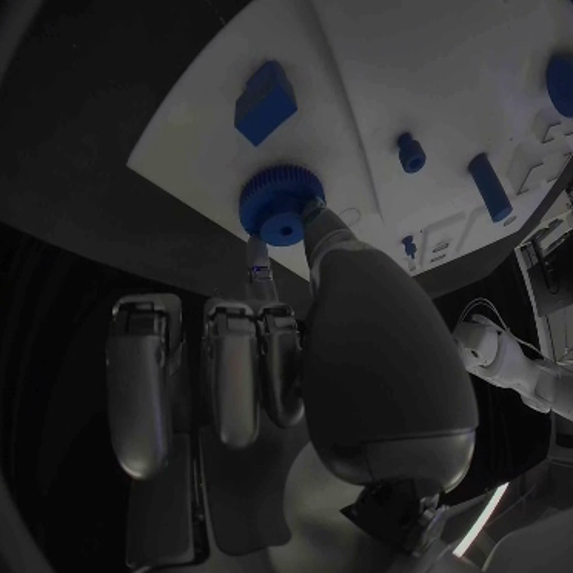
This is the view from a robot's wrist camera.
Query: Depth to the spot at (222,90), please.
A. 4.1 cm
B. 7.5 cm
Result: B
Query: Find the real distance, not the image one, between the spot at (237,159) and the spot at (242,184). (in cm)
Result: 1.7 cm.
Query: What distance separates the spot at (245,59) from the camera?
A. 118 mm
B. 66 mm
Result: B
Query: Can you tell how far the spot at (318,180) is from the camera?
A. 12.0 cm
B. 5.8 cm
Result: A
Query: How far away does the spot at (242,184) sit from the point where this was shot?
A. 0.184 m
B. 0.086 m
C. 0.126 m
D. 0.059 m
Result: C
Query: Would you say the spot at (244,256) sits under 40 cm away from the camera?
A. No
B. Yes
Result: B
